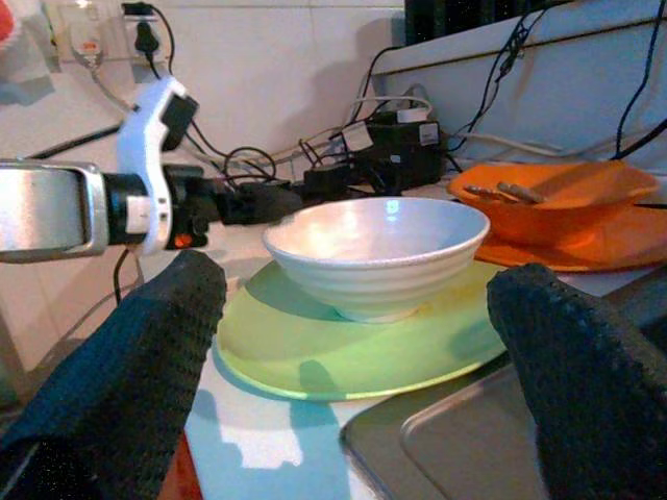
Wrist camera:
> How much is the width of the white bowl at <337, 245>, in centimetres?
12.4 cm
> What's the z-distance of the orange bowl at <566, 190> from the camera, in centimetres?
44.8 cm
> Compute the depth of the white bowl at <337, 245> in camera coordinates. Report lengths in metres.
0.355 m
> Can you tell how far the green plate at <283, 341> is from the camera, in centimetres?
28.4 cm
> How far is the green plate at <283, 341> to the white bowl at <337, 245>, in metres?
0.103 m
